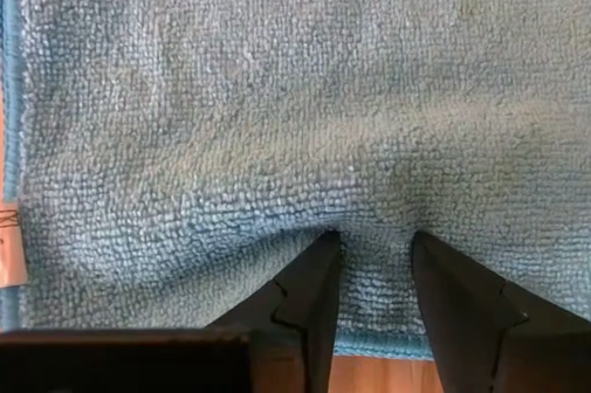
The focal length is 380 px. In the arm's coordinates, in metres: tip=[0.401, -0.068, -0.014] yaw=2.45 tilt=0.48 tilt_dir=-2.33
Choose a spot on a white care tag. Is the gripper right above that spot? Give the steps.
White care tag: at (1, 250)
Going straight down, the gripper lands at: (382, 252)
Offset right in the picture ≈ -0.103 m
Offset up in the picture ≈ 0.000 m
Picture right, in the arm's axes = (cos(yaw), sin(yaw)) = (cos(2.45), sin(2.45)) = (-0.770, 0.638)
Picture up, in the arm's axes = (-sin(yaw), cos(yaw)) = (-0.638, -0.770)
Move = offset right · picture right + offset up · picture up = -0.103 · (-0.770, 0.638) + 0.000 · (-0.638, -0.770) = (0.079, -0.066) m
New position = tip + move = (0.401, -0.068) + (0.079, -0.066) = (0.480, -0.134) m
Distance to move = √(0.079² + (-0.066)²) = 0.103 m
Lined up (within 0.02 m)? 0.103 ≥ 0.02, so no
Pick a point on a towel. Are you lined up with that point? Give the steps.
Towel: at (248, 110)
Going straight down, the gripper lands at: (382, 252)
Offset right in the picture ≈ -0.039 m
Offset up in the picture ≈ 0.041 m
Picture right, in the arm's axes = (cos(yaw), sin(yaw)) = (cos(2.45), sin(2.45)) = (-0.770, 0.638)
Picture up, in the arm's axes = (-sin(yaw), cos(yaw)) = (-0.638, -0.770)
Move = offset right · picture right + offset up · picture up = -0.039 · (-0.770, 0.638) + 0.041 · (-0.638, -0.770) = (0.004, -0.056) m
New position = tip + move = (0.401, -0.068) + (0.004, -0.056) = (0.405, -0.124) m
Distance to move = √(0.004² + (-0.056)²) = 0.056 m
Lined up (within 0.02 m)? 0.056 ≥ 0.02, so no
